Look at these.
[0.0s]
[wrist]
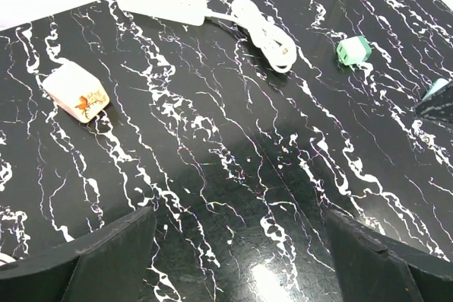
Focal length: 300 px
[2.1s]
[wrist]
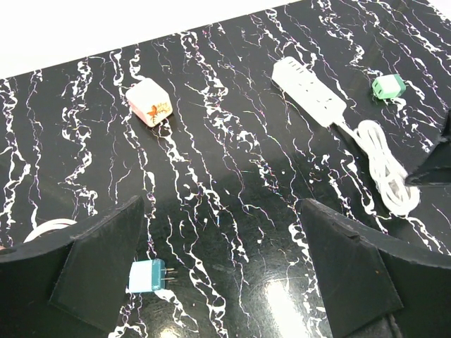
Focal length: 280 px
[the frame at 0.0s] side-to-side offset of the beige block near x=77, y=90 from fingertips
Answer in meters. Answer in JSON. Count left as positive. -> {"left_m": 0.232}
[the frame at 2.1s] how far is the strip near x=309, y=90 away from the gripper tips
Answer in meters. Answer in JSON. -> {"answer_m": 0.431}
